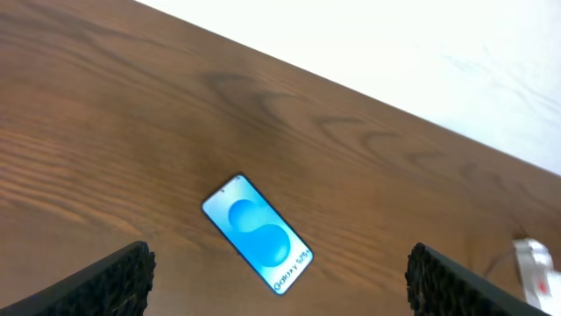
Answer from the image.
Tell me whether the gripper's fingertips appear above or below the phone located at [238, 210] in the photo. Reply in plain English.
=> In the photo, the gripper's fingertips are below the phone located at [238, 210].
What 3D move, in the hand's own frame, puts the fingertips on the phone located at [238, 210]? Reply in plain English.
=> It's 2.3 inches to the left, 6.2 inches down and 9.5 inches forward in the gripper's frame.
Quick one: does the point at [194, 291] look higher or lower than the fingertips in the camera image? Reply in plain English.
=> The point at [194, 291] is lower in the camera image.
